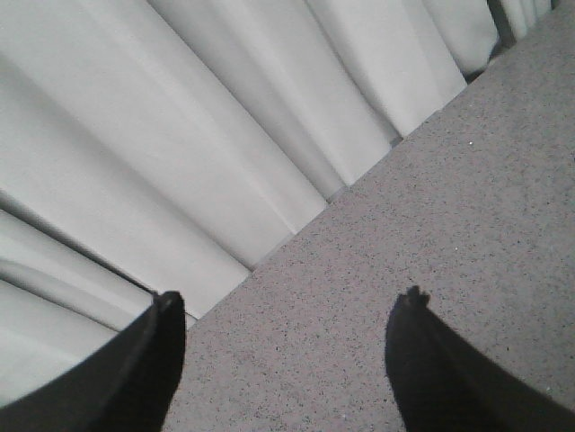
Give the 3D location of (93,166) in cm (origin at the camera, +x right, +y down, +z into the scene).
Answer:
(-22.0, -3.6, 50.5)

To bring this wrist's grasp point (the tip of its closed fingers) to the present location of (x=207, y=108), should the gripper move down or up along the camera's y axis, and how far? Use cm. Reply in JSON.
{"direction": "up", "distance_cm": 13.4}

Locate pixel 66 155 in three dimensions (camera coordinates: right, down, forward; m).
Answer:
(-0.241, -0.046, 0.483)

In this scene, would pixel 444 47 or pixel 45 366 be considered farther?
pixel 444 47

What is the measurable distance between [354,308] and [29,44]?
1.495 ft

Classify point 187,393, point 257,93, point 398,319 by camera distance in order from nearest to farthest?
point 398,319
point 257,93
point 187,393

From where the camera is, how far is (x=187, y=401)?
589mm

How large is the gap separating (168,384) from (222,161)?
0.473 meters

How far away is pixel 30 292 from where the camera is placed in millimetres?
526

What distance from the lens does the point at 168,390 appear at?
99mm

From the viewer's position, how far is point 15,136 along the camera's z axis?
0.450m

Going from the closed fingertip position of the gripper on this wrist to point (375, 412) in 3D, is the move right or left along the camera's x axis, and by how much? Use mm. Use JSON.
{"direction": "right", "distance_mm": 92}

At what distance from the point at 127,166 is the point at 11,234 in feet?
0.458

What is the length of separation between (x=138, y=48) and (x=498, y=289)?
45.3 cm

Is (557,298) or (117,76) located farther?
(117,76)

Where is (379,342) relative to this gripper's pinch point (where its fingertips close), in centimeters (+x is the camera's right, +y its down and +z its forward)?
(10.5, 13.2, 39.3)

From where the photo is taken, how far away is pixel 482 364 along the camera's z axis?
0.267 ft

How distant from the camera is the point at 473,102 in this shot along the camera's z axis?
658 millimetres

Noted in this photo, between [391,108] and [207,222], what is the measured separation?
31.7 cm

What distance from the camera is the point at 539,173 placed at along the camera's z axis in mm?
539

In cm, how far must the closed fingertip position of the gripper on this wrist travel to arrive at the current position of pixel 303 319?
47.9

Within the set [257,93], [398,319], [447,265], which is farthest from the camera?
[257,93]

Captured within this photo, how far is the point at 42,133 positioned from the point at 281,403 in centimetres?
39.9

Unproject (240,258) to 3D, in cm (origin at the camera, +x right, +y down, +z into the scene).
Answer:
(-7.4, 9.3, 68.0)

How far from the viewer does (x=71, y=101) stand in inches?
18.85

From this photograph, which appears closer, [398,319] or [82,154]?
[398,319]

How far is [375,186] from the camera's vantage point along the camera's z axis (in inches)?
25.76
